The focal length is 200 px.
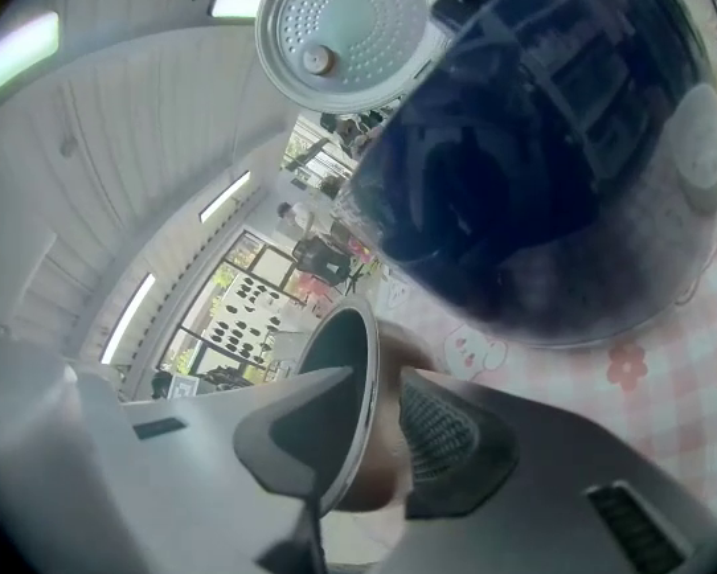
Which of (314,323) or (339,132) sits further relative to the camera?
(314,323)

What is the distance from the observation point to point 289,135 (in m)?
3.348

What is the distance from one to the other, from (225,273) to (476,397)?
189.73 inches

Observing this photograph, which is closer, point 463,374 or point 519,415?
point 519,415

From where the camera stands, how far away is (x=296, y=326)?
12.947 ft

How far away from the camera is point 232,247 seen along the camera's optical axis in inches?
160.14

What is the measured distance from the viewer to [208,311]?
3.598m

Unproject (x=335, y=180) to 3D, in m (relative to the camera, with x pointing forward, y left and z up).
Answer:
(4.095, 0.555, 2.358)

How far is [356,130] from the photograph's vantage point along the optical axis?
66.92 inches

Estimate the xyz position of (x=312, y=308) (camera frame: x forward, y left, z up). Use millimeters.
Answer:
(4251, 976, -469)

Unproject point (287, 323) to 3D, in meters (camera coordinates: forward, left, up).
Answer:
(3.919, 1.415, -0.732)

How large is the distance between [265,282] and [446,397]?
4638mm

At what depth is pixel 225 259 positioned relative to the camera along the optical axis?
3.973m

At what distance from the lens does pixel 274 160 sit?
3.707m

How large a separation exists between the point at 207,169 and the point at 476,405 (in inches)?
141.72

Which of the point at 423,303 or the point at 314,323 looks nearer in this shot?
the point at 423,303

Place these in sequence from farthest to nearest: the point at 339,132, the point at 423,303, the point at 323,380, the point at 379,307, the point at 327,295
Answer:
1. the point at 327,295
2. the point at 339,132
3. the point at 379,307
4. the point at 423,303
5. the point at 323,380

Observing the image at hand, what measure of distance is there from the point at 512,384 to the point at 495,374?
21 mm

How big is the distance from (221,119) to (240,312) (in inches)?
133.69

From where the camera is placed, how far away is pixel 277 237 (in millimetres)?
4294

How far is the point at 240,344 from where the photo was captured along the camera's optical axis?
3.729 meters

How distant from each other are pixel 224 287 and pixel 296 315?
1660mm

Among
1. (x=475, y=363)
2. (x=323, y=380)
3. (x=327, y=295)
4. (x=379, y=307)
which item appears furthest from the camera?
(x=327, y=295)
